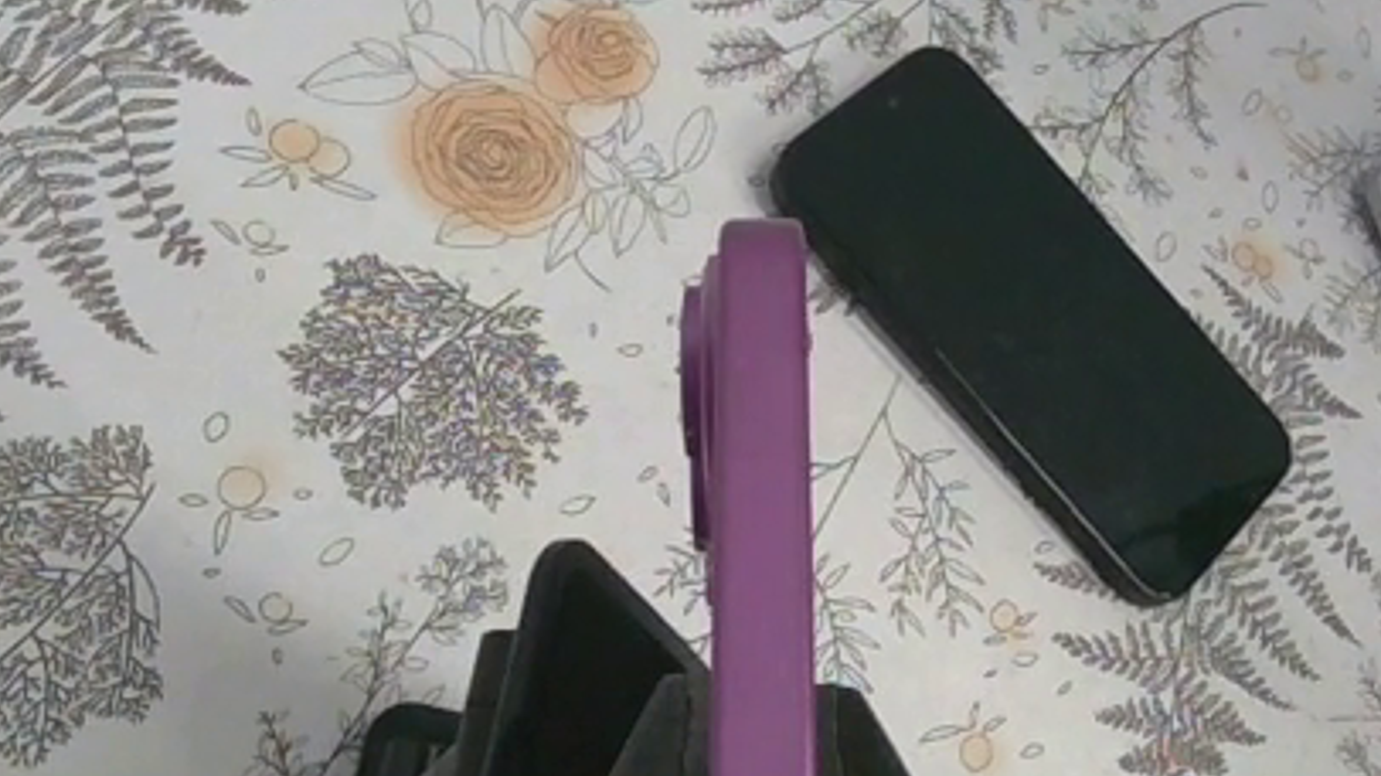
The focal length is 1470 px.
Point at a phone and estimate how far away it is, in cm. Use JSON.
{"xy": [1005, 287], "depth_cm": 36.8}
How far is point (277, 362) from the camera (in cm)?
30.4
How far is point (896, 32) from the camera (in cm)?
39.3
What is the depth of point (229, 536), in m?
0.290
